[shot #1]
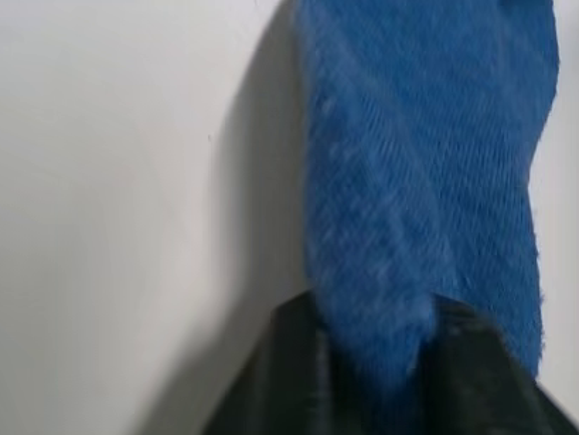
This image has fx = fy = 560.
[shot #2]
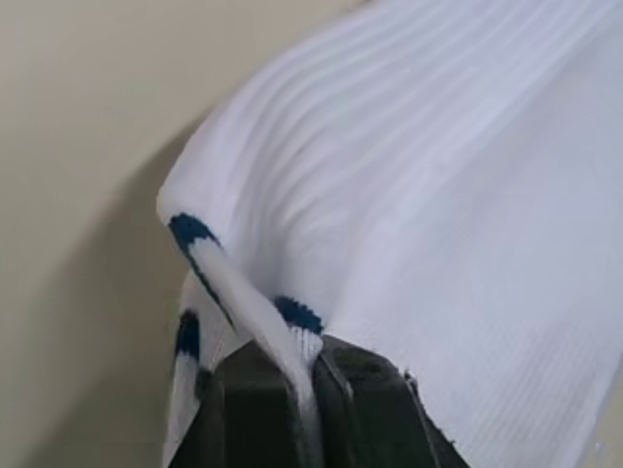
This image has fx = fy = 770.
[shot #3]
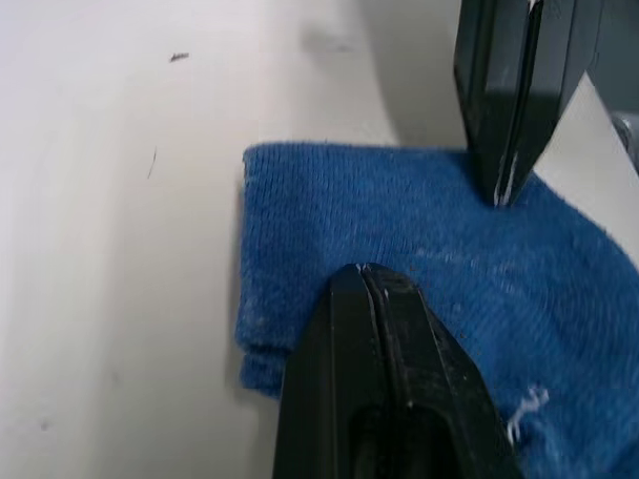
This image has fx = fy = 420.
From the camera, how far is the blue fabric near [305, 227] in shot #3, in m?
0.100 m
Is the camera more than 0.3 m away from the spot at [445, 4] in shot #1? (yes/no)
No
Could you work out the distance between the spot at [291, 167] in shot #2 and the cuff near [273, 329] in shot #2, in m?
0.035 m
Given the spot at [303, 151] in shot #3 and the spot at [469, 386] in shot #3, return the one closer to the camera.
The spot at [469, 386] in shot #3
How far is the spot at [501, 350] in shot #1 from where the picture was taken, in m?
0.067 m
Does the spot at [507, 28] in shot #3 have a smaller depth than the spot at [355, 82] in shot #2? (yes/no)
Yes
